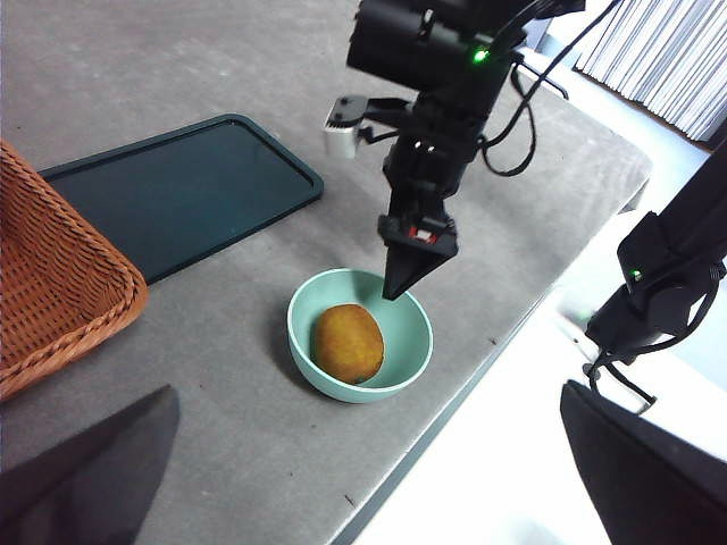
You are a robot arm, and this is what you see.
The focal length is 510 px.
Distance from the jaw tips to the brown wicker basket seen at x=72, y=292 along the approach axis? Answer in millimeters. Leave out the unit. 266
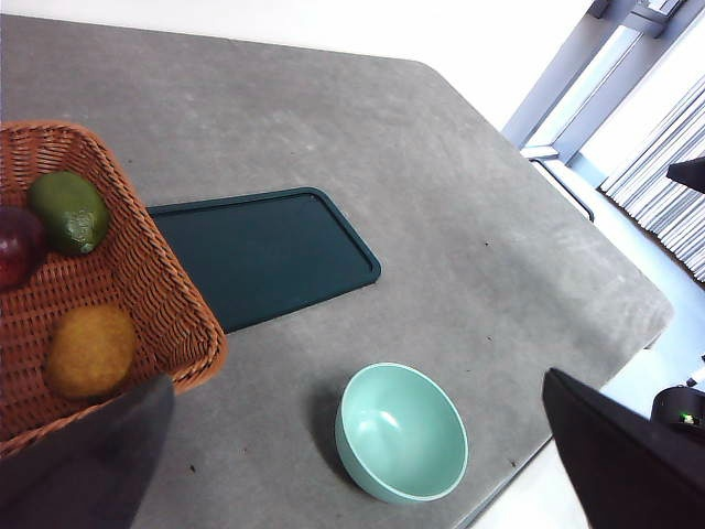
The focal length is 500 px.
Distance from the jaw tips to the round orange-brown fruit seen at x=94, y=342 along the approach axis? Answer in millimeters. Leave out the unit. 208
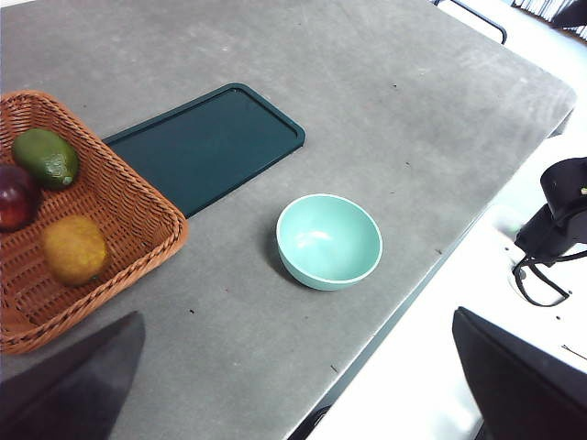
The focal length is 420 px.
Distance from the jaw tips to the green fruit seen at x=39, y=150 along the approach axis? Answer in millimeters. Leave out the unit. 341
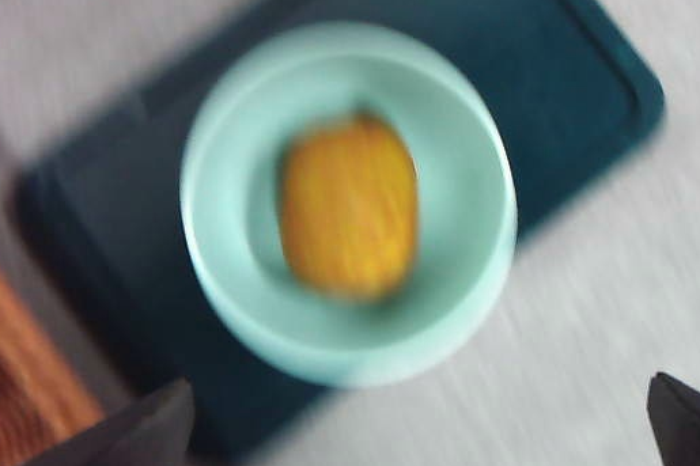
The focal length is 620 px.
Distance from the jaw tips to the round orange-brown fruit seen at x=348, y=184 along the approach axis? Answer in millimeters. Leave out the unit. 128
